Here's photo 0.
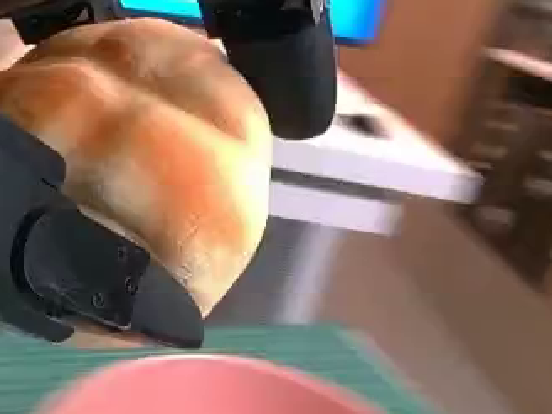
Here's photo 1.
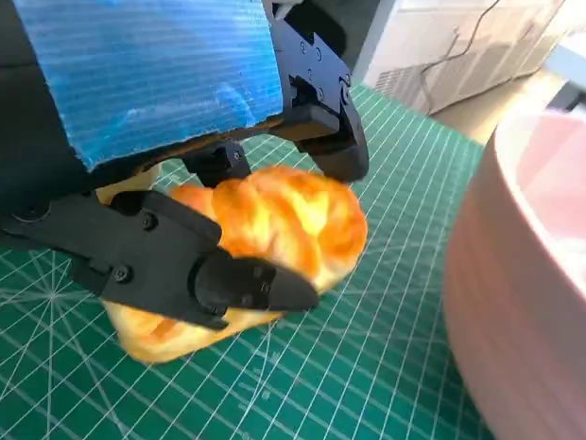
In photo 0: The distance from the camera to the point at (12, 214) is 3.5 inches.
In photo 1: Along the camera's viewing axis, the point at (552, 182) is 7.2 inches out.
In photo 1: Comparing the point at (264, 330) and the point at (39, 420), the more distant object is the point at (264, 330).
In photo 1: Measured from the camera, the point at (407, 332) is 7.1 inches away.
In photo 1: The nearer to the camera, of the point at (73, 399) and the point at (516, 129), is the point at (73, 399).
